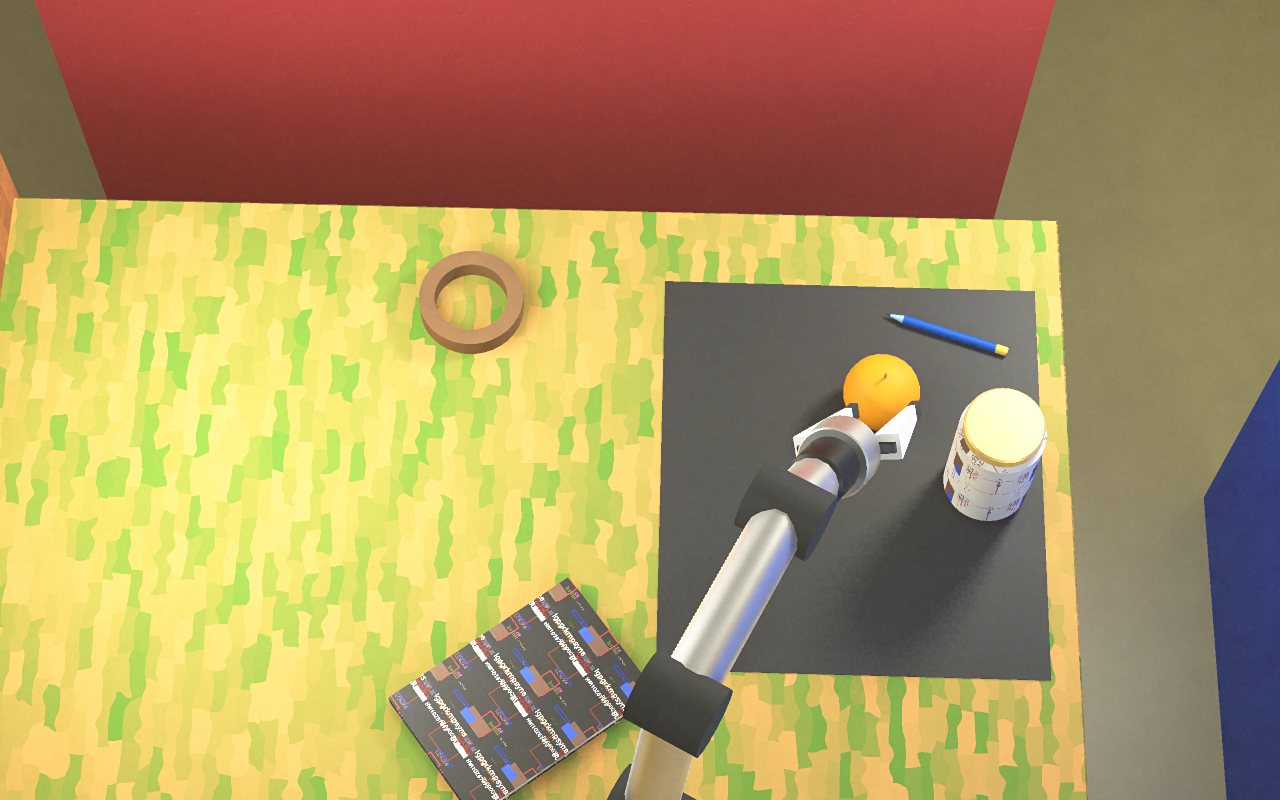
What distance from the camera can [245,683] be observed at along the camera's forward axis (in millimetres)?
2542

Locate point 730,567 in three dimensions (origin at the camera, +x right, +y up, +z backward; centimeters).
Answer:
(7.7, -14.3, -220.3)

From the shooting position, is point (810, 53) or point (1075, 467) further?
point (1075, 467)

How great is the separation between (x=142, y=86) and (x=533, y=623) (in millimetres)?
934

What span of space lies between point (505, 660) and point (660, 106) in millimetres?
844

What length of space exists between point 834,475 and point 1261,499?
40.67 inches

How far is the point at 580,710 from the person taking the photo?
2.52m

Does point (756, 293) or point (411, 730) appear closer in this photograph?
point (411, 730)

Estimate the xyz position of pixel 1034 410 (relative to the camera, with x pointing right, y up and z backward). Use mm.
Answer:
(382, -10, -2508)

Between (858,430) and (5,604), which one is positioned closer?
(858,430)

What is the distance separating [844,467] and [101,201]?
91.5 centimetres

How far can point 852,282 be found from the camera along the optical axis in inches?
107.55

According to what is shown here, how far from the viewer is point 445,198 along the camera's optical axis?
3322 mm

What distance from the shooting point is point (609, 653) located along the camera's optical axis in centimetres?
254.3

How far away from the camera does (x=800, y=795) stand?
2.50 metres

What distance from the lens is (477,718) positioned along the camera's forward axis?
2.51 metres

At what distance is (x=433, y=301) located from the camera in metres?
2.69
